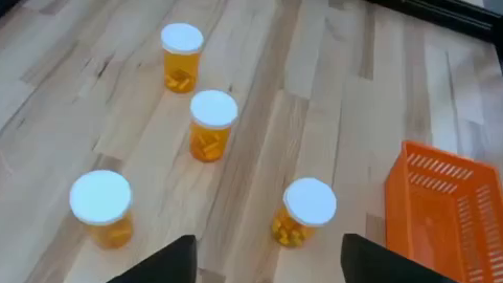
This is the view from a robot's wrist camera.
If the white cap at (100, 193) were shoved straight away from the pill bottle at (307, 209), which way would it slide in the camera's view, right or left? left
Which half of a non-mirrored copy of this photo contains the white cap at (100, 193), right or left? left
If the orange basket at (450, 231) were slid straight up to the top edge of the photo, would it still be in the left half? no
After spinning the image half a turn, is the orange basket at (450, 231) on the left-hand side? yes
